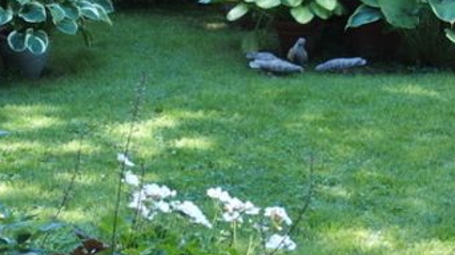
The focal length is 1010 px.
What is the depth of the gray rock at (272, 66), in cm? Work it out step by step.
Edge pixels: (249, 66), (301, 67)
Actual size ≈ 36.9 cm
Size in the image = √((301 − 249)² + (67 − 66)²) = 52 px
Distance from the camera = focal length × actual size / size in the image = 1010 × 36.9 / 52 = 716.7 cm
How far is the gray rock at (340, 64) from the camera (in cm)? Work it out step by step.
Edge pixels: (315, 66), (367, 64)
Actual size ≈ 36.8 cm
Size in the image = √((367 − 315)² + (66 − 64)²) = 52 px
Distance from the camera = focal length × actual size / size in the image = 1010 × 36.8 / 52 = 714.8 cm
